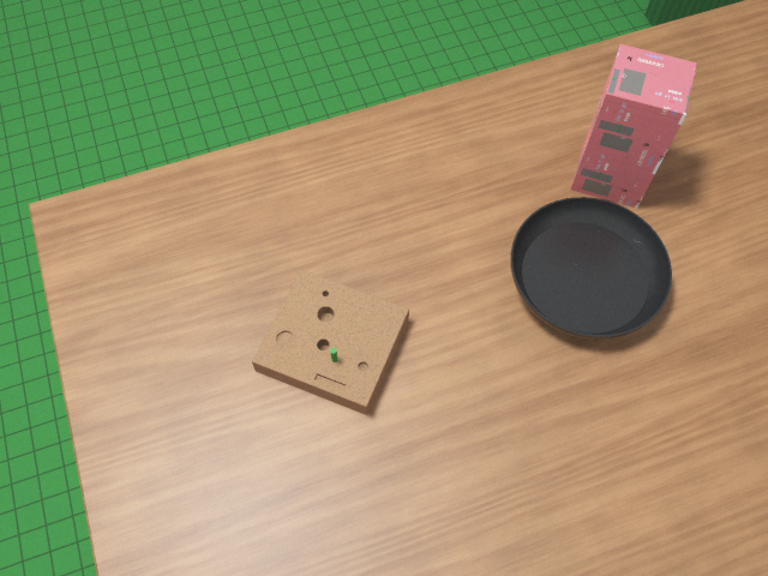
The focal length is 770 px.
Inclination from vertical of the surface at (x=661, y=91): 90°
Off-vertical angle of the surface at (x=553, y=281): 90°
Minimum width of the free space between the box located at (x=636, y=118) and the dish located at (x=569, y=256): 0.8 inches
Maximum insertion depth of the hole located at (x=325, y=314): 0.5 inches
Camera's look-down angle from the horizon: 62°
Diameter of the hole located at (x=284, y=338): 0.6 inches
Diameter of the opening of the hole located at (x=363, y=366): 0.3 inches
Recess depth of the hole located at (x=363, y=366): 0.2 inches
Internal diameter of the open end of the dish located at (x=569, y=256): 5.2 inches
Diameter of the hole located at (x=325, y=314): 0.6 inches
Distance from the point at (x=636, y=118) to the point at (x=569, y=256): 5.1 inches
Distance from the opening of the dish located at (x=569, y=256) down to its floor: 0.8 inches
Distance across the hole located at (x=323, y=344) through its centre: 0.4 inches
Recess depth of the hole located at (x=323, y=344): 0.5 inches
